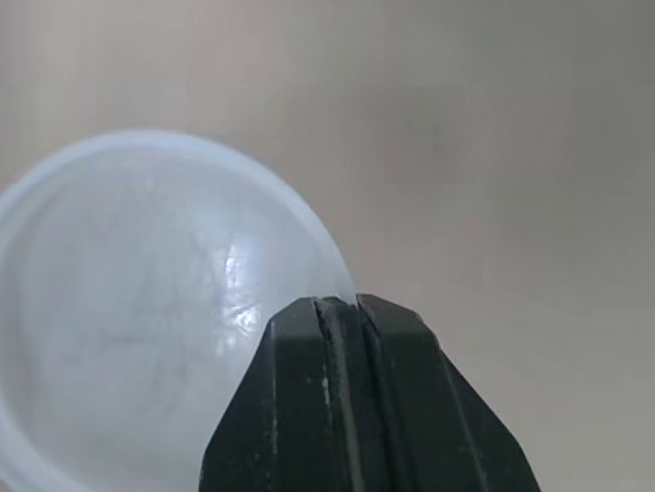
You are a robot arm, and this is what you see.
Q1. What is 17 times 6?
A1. 17 times 6 is 102.

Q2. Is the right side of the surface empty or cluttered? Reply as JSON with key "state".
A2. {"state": "empty"}

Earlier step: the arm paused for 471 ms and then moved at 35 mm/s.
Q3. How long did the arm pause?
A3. The arm paused for 471 ms.

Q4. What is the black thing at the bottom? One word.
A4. Gripper

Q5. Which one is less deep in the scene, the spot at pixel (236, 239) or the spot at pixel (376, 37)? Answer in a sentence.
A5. Weighing the spot at pixel (236, 239) against the spot at pixel (376, 37) for camera distance, the nearer is the spot at pixel (236, 239).

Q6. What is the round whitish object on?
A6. The round whitish object is on a plain beige surface.

